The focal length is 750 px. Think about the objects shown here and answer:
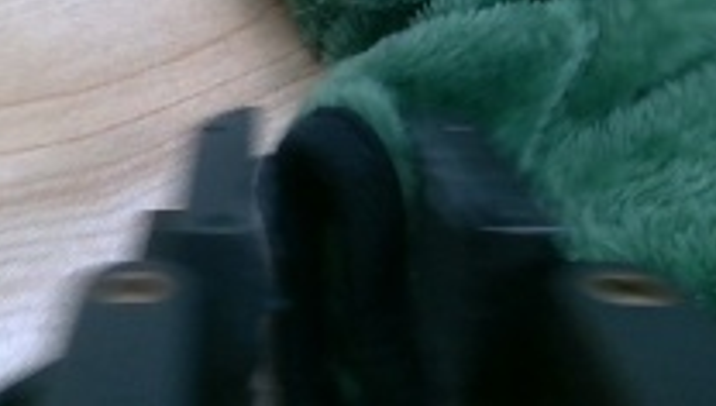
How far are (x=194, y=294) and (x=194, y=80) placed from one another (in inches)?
2.52

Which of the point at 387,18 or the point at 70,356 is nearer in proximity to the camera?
the point at 70,356

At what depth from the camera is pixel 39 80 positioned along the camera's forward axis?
118 millimetres

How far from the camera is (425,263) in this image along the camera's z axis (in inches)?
3.45

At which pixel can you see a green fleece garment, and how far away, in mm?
(697, 43), 110 mm

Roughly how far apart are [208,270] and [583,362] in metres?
0.036

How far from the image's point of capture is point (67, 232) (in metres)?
0.109

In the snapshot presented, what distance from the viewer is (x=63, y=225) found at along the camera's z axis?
0.357 ft

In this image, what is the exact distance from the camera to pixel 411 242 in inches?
3.59

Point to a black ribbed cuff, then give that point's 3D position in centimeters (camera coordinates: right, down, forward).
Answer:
[342,332], at (-0.2, 1.6, 9.3)

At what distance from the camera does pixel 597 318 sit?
71 mm

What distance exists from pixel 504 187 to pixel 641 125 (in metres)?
0.032

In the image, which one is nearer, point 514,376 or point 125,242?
point 514,376

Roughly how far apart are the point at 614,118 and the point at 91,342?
7.7 cm

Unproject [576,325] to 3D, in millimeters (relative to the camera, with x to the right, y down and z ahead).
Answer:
(19, 11, 72)

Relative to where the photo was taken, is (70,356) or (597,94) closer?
(70,356)

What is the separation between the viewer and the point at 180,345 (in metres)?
0.063

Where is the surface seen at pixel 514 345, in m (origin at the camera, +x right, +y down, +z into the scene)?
(0.016, 0.015, 0.081)

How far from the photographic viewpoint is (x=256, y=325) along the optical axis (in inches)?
3.00
